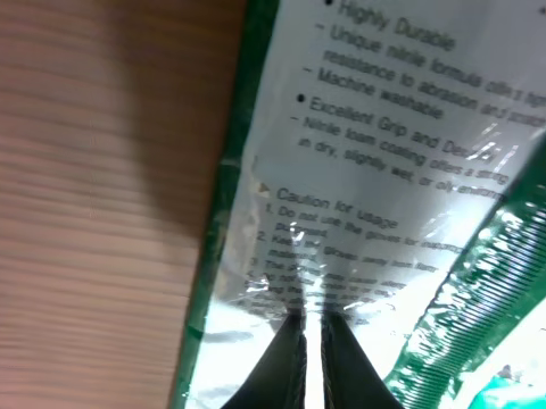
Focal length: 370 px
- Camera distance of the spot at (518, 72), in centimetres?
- From the viewpoint of this photo, the spot at (518, 72) is 6.7 cm away.
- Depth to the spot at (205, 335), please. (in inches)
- The range from the camera to the spot at (205, 335) is 4.0 in.
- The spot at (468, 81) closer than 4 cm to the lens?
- nope
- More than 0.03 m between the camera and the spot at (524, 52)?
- yep
